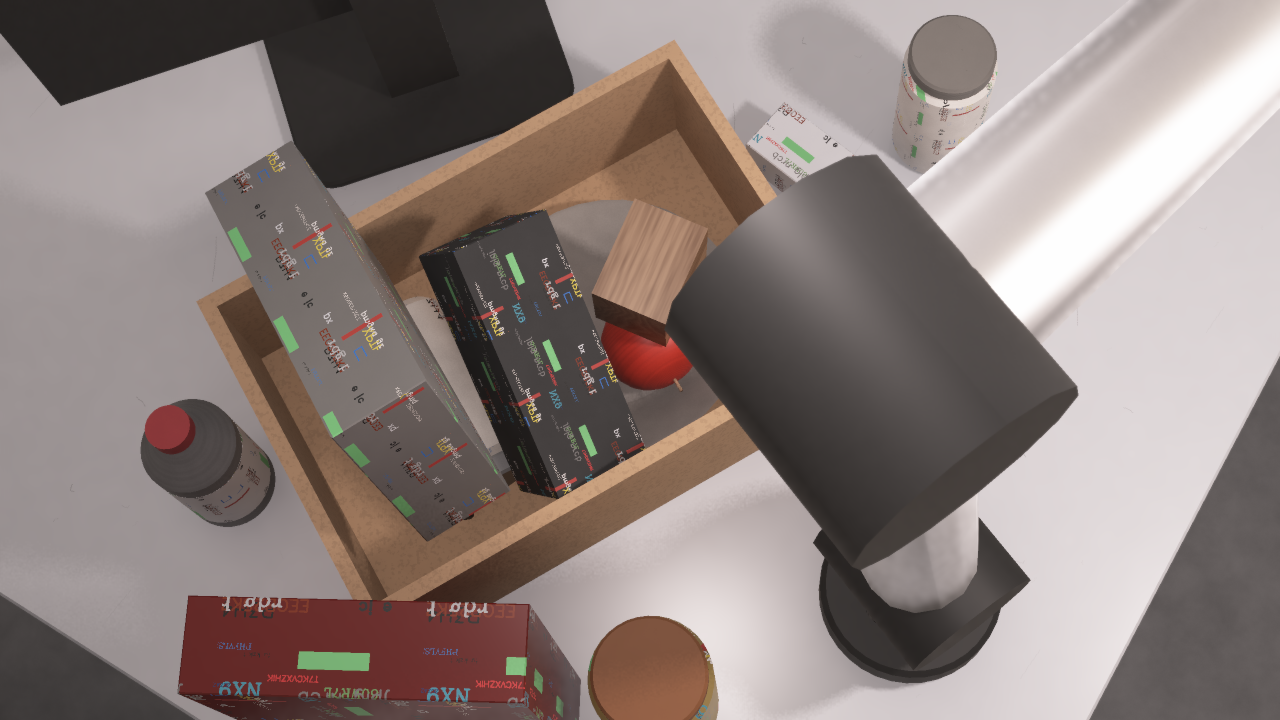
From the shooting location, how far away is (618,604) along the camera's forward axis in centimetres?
129.8

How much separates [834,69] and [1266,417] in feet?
2.732

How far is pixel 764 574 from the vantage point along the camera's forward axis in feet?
4.257

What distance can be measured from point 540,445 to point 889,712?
1.012 ft

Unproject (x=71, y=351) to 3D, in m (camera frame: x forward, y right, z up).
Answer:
(1.383, -0.429, 0.006)

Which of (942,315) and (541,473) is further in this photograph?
(541,473)

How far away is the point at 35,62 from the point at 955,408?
90.0cm

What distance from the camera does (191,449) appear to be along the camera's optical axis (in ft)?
3.983

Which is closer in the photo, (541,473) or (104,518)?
(541,473)

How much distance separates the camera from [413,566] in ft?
4.306

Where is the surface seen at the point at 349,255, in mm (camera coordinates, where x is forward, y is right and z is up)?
(1110, -176, 63)

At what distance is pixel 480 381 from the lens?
123.9 centimetres

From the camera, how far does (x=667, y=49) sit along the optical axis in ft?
4.248

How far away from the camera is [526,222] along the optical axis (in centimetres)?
119.2

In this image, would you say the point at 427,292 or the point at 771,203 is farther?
the point at 427,292

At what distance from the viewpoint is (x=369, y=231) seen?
128.1 cm

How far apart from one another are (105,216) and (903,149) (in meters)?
0.612
